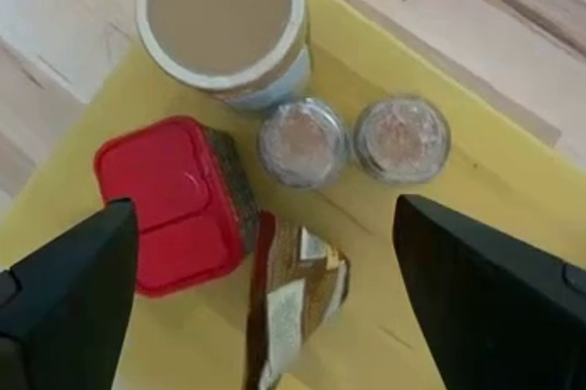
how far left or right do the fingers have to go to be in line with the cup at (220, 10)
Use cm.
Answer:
It comes to 1.3 cm to the left.
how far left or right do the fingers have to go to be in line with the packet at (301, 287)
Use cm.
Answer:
It comes to 2.1 cm to the right.
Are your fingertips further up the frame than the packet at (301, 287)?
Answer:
Yes.
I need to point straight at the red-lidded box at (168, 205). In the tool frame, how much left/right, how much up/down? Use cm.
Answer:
Move the gripper 3.3 cm to the left and 4.5 cm down.
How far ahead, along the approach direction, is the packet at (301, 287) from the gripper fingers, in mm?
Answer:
The packet at (301, 287): 101 mm.
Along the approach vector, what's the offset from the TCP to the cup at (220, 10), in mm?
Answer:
Approximately 93 mm.
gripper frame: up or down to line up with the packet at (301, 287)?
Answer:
For pointing at the packet at (301, 287), the required vertical shift in the gripper's own frame is down.
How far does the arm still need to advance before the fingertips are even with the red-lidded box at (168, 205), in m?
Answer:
0.095 m in the pointing direction.
